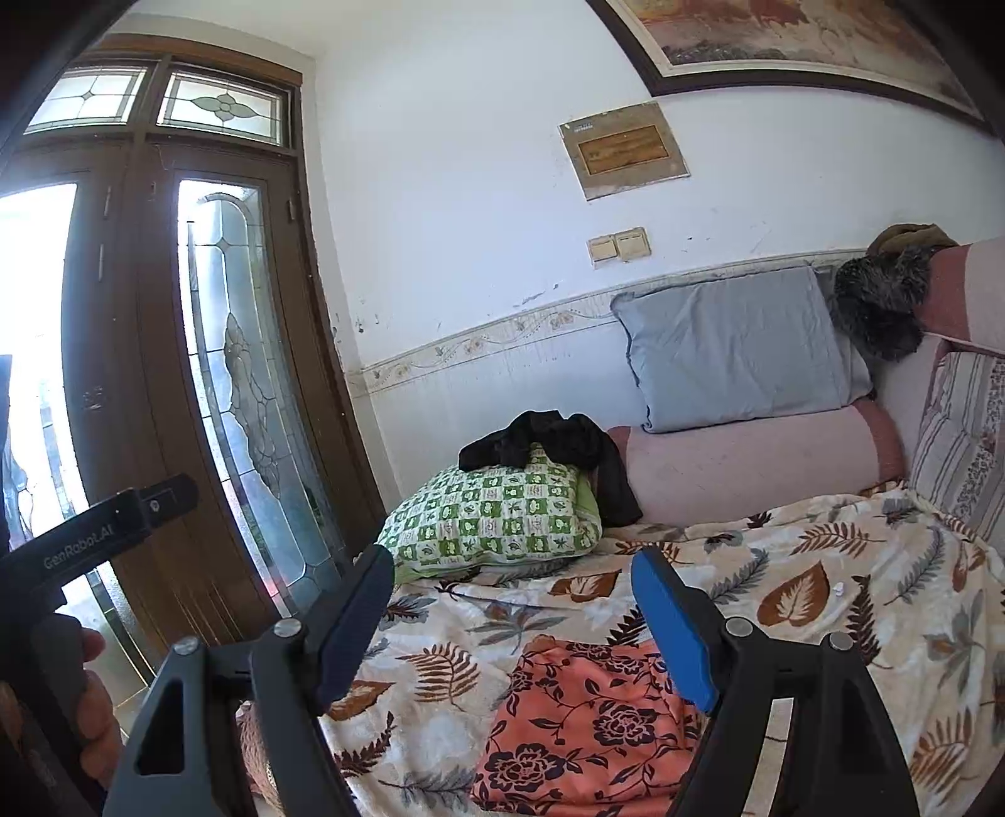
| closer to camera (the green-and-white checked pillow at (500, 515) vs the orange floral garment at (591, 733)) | The orange floral garment |
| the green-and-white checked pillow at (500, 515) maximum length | 503 mm |
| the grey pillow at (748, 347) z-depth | 795 mm |
